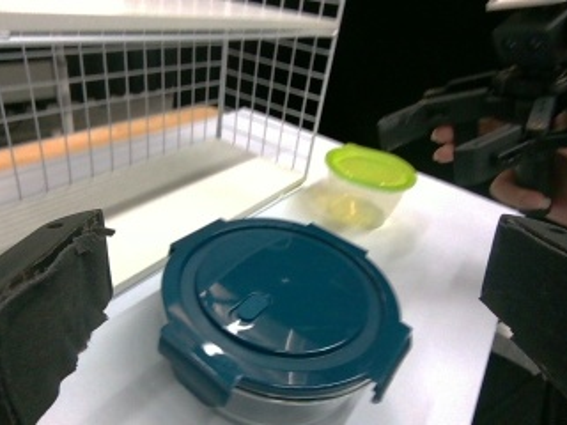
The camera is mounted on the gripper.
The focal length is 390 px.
- depth at the container at column 284, row 307 (millimeters): 224
- depth to the surface at column 562, row 250 (millimeters): 74
- farther of the surface at column 176, row 218 and the surface at column 332, row 406: surface at column 176, row 218
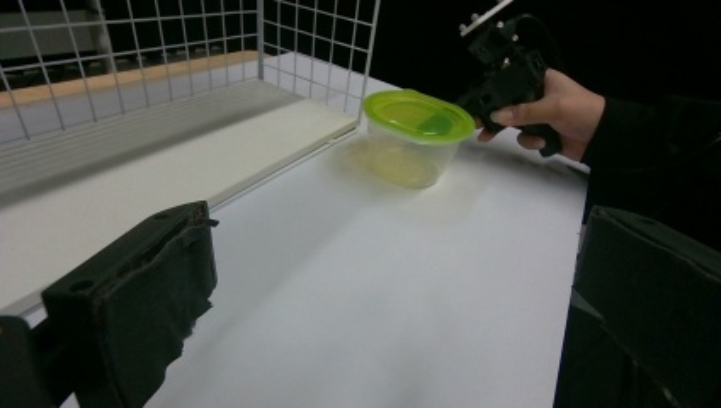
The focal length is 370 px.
- depth at the lime-green lid at column 417, row 119 (millimeters): 366
- depth to the surface at column 203, row 89 (millimeters): 422
- farther of the surface at column 397, row 388 and the surface at column 179, row 94: surface at column 179, row 94
